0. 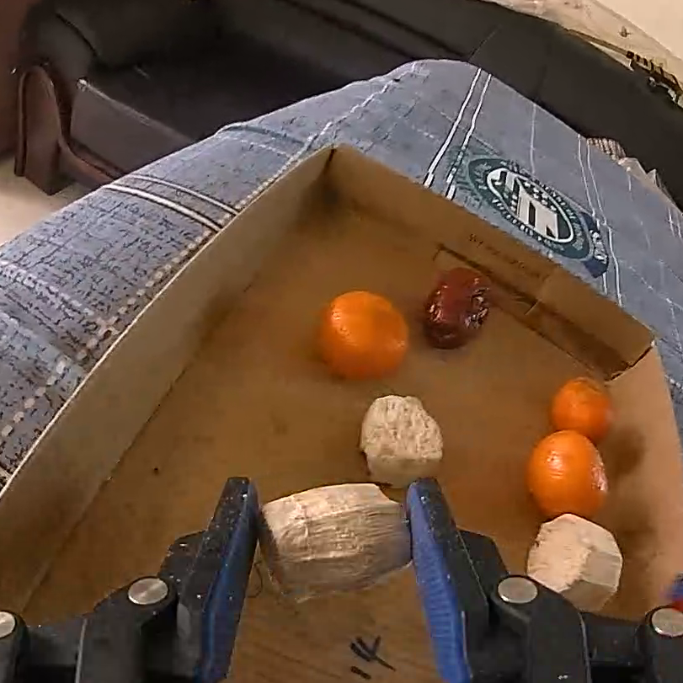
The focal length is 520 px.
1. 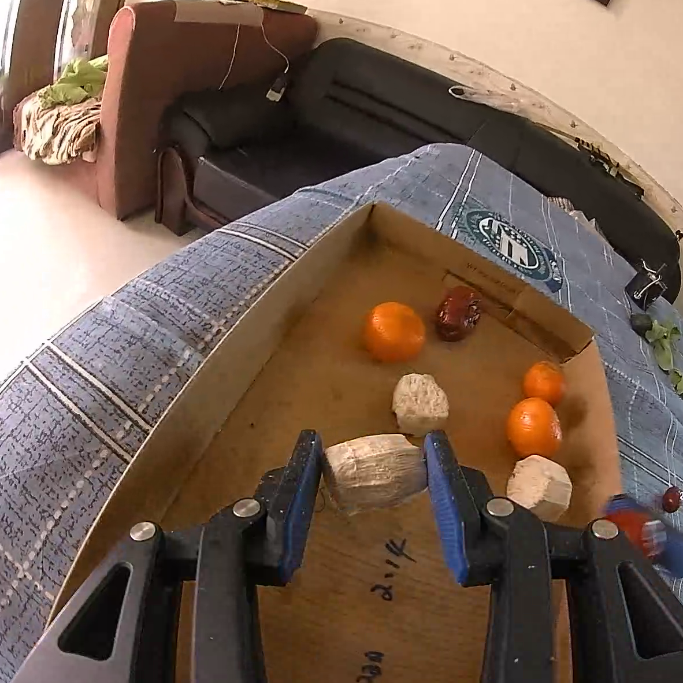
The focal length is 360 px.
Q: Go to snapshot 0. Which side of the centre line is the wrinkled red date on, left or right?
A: right
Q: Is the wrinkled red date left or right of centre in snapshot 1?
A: right
